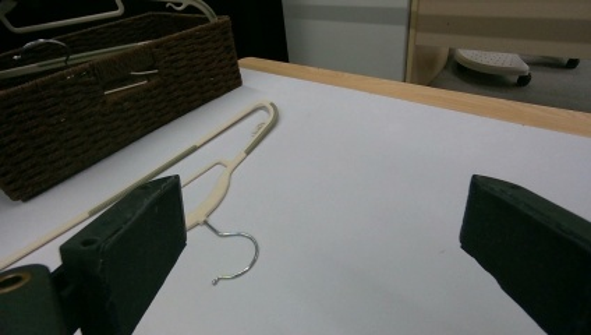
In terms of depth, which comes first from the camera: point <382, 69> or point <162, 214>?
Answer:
Point <162, 214> is nearer.
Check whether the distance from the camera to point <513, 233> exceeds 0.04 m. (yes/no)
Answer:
yes
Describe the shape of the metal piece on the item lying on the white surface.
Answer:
Curved, like a hook
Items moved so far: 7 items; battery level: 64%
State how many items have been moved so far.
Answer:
So far, 7 items have been moved.
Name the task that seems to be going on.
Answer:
Picking up or sorting hangers
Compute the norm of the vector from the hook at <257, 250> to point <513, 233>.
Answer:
Estimated: 0.217 m.
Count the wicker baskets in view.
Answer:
There is one wicker basket.
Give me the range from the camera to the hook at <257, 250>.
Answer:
I'd say 0.266 m.
